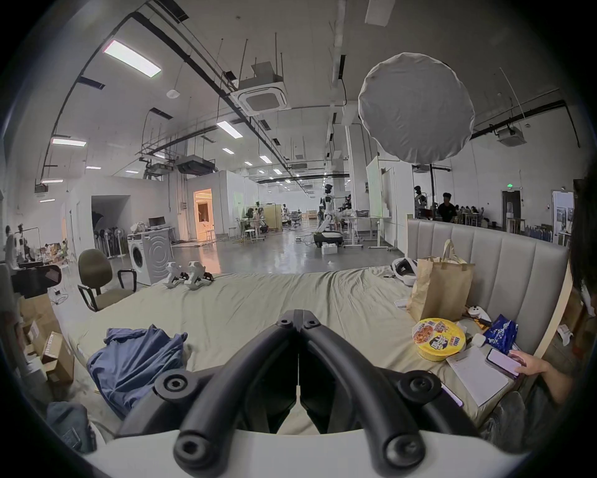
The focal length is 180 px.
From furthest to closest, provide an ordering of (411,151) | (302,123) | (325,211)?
(302,123) → (325,211) → (411,151)

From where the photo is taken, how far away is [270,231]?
7.466m

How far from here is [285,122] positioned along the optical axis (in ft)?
21.259

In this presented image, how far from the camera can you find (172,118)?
4.489 metres

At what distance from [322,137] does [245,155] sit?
365.0 cm

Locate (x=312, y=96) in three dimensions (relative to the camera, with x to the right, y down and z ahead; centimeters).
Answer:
(50.3, -501.4, 489.8)

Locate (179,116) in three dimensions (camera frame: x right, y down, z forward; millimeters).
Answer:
(-4405, -4518, 4499)

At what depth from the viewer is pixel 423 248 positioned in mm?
932

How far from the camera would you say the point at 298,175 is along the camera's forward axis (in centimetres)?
755.3

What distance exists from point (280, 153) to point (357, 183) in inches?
161.31

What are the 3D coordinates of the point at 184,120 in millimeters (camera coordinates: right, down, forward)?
(-4246, -4442, 4713)

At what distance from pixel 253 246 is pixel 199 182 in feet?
14.634

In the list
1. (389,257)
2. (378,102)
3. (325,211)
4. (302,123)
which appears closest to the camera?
(378,102)

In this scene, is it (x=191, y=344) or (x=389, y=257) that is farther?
(x=389, y=257)

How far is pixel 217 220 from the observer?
23.314ft

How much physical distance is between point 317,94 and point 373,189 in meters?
3.977

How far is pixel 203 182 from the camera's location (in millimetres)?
6936

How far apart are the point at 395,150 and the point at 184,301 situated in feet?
5.742

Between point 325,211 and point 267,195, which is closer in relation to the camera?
point 325,211

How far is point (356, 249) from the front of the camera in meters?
3.939

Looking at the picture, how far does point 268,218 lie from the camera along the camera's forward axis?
7.392m

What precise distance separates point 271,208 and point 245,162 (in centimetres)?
261.9

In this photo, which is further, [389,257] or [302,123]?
[302,123]
